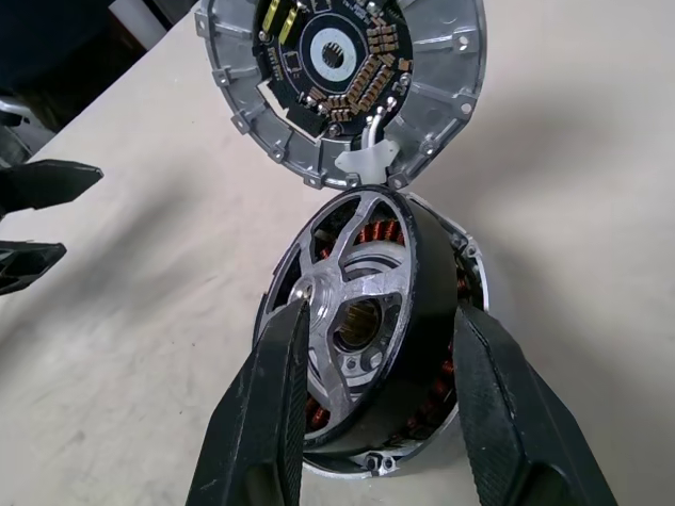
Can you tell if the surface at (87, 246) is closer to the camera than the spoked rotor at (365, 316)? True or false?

False.

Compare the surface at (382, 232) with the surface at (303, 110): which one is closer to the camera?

The surface at (382, 232) is closer.

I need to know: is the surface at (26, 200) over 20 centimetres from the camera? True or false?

True.

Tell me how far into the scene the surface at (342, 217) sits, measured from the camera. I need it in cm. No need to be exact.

I'd estimate 13 centimetres.

